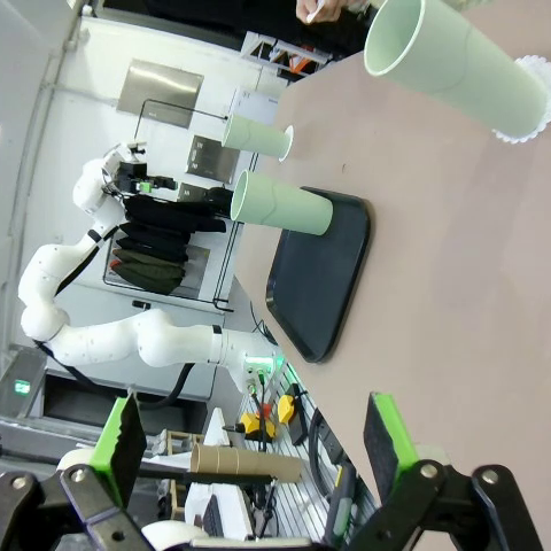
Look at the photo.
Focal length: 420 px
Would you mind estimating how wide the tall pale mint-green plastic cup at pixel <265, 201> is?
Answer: 2.7 inches.
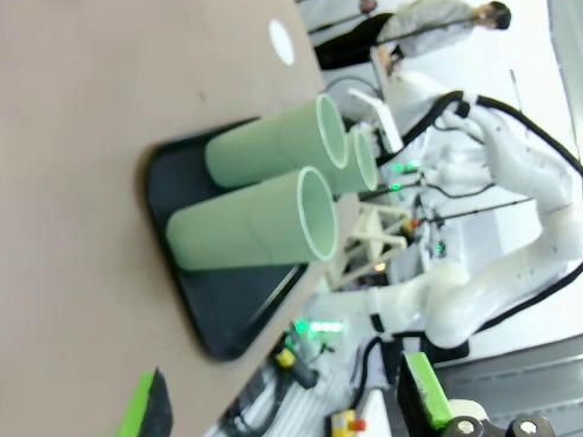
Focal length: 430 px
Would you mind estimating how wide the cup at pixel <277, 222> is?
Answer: 2.9 inches.
